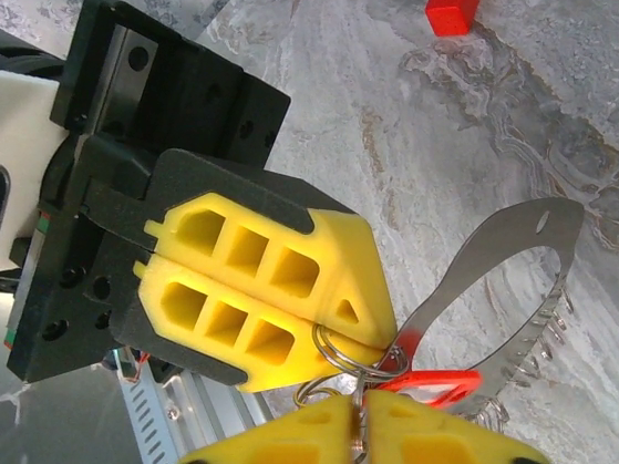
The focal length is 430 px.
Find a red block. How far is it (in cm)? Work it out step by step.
Location: (451, 6)
Edge pixels: (425, 9), (475, 9)
Size in pixels = 475 - 425 = 50 px
True size ≈ 4.1 cm
Distance from the camera = focal length * true size / size in pixels = 430 * 4.1 / 50 = 35.3 cm
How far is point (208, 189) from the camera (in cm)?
10.1
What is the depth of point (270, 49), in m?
0.47
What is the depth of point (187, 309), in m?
0.11
